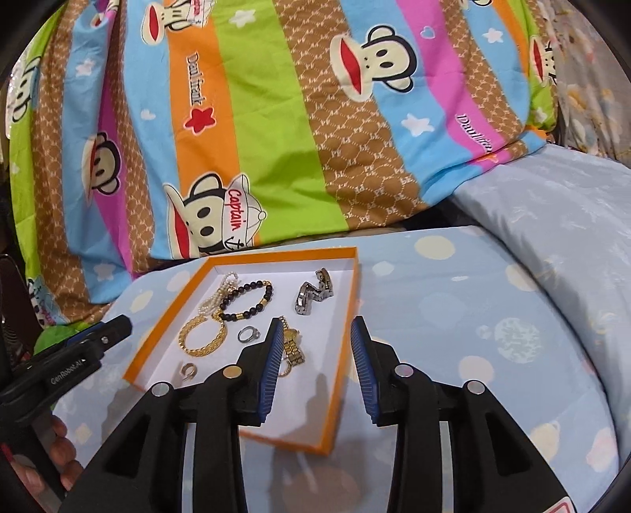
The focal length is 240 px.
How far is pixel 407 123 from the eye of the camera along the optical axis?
1.282 feet

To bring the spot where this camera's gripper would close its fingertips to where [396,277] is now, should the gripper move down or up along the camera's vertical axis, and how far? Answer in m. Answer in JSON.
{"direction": "up", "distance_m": 0.024}

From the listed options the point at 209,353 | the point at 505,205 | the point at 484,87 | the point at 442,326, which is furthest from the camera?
the point at 484,87

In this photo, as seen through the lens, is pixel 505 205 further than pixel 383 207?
No

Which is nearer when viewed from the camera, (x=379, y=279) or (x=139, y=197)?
(x=379, y=279)

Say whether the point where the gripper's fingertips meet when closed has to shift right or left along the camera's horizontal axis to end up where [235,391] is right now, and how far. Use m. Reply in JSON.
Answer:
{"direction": "left", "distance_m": 0.028}

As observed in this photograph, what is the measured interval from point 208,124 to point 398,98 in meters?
0.392

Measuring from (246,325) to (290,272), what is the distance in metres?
0.089

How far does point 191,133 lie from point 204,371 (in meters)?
0.446

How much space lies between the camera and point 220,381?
7.0 centimetres

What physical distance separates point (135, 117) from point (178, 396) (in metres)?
0.598

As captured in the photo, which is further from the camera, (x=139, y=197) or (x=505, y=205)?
(x=139, y=197)

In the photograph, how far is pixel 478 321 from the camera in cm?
18.0

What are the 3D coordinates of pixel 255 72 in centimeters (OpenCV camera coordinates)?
(-12.8, -40.5, 38.0)

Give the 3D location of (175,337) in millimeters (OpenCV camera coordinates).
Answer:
(-168, 85, 246)

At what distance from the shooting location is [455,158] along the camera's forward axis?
1.148 ft

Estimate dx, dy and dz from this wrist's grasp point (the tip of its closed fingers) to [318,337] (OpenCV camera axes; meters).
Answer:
(0.000, 0.029, 0.085)

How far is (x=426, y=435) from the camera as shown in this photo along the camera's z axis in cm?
4.8

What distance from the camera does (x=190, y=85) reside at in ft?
1.232

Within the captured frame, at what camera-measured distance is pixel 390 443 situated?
12.5 centimetres

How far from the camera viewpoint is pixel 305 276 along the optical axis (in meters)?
0.291

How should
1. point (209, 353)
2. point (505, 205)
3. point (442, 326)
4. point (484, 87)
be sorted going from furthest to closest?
point (484, 87)
point (505, 205)
point (209, 353)
point (442, 326)

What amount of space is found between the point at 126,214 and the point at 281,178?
1.423 ft

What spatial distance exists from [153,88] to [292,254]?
522 mm

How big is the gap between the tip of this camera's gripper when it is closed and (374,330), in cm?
9.5

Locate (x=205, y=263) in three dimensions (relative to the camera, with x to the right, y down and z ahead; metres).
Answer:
(-0.155, -0.003, 0.315)

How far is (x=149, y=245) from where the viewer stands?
1.473 feet
